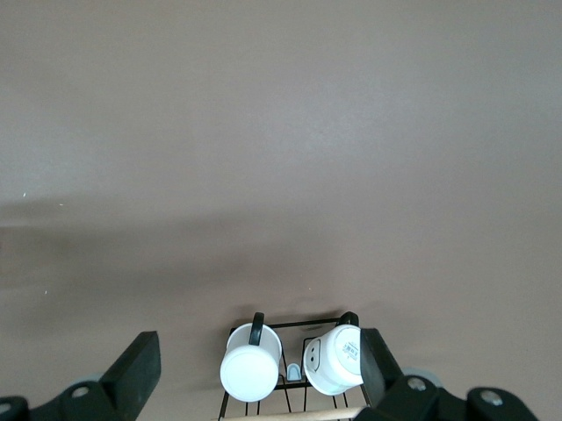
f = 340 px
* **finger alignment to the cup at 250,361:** Left: 34 mm / down: 197 mm
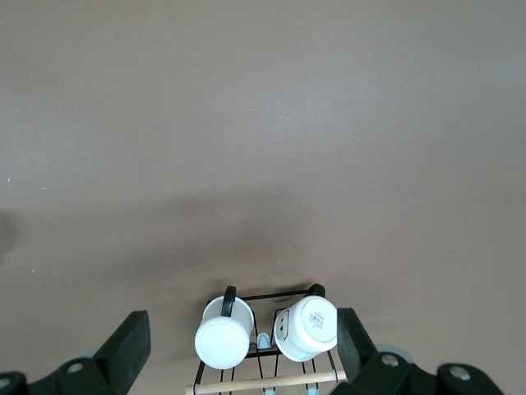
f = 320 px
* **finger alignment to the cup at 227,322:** Left: 46 mm / down: 173 mm
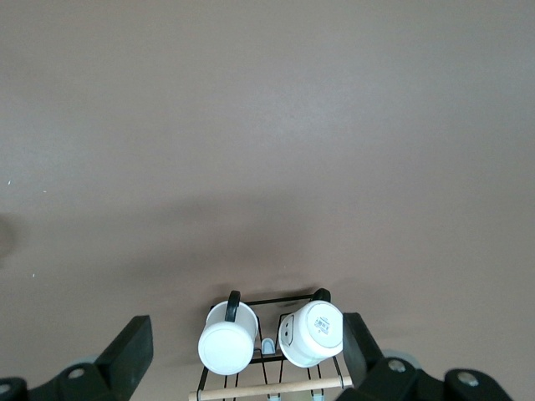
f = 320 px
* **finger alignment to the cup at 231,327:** Left: 46 mm / down: 173 mm
